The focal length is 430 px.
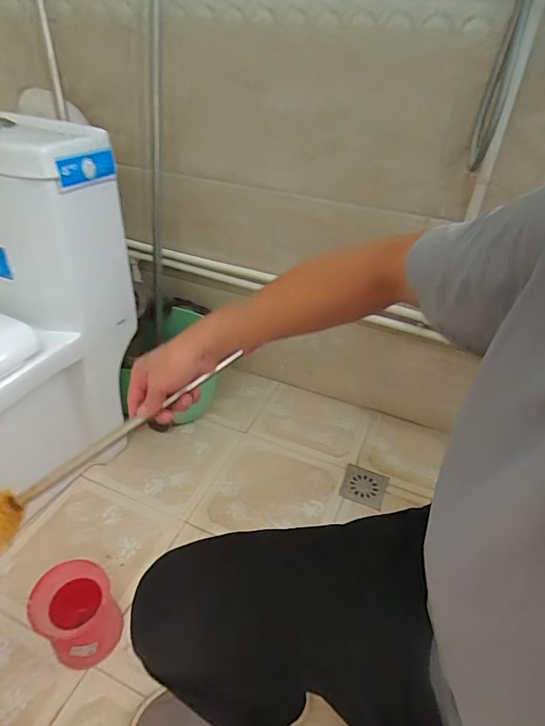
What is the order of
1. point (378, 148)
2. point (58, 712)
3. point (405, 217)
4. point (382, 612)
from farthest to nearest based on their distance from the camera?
point (405, 217)
point (378, 148)
point (58, 712)
point (382, 612)

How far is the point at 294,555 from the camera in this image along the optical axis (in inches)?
17.95

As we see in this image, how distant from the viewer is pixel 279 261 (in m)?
1.114

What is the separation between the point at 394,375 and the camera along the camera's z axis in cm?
116.3

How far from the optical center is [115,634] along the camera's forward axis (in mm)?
749

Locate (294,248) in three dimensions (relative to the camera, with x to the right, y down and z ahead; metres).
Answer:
(0.054, -0.285, 1.082)

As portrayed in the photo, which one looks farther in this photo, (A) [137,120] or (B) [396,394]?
(B) [396,394]

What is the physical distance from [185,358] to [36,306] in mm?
503

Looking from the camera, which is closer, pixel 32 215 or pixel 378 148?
pixel 32 215

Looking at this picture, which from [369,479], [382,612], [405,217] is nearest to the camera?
[382,612]

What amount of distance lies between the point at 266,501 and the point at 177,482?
0.719ft

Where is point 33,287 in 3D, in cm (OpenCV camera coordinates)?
(-45.0, -14.2, 81.9)

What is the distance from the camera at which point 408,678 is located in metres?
0.417

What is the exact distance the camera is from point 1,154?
664 millimetres

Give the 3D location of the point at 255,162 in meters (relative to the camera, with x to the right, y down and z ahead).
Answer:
(-0.038, -0.441, 0.958)

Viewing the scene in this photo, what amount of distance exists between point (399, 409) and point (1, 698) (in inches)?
40.56

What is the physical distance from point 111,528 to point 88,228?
62.7 centimetres

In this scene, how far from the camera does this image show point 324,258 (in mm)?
469

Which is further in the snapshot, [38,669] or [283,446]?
[283,446]

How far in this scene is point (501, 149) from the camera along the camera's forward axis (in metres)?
0.786

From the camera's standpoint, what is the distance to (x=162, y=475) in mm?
1058

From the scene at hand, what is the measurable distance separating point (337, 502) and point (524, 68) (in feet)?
2.953

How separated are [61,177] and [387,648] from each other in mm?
780
